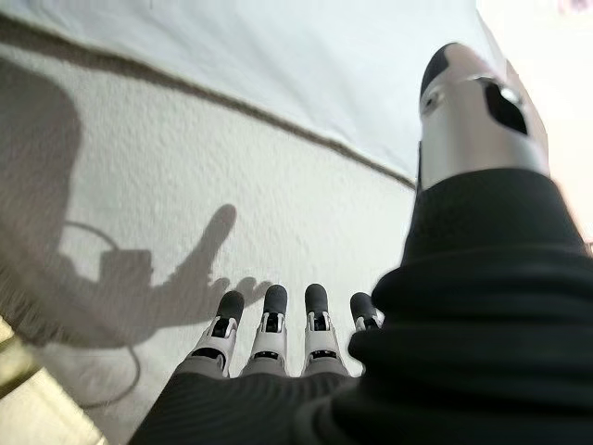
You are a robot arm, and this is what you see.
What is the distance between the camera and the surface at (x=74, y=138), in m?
Roughly 0.197 m from the viewpoint.
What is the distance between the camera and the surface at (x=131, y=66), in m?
Roughly 0.199 m from the viewpoint.
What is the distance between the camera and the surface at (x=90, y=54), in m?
Roughly 0.194 m from the viewpoint.
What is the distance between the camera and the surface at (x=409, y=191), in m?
Roughly 0.273 m from the viewpoint.
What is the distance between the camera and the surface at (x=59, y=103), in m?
Roughly 0.195 m from the viewpoint.
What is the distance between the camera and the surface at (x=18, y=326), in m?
Roughly 0.200 m from the viewpoint.
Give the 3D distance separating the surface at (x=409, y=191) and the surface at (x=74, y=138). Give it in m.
Somewhere around 0.274 m.
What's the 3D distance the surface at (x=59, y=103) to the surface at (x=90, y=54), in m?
approx 0.039 m
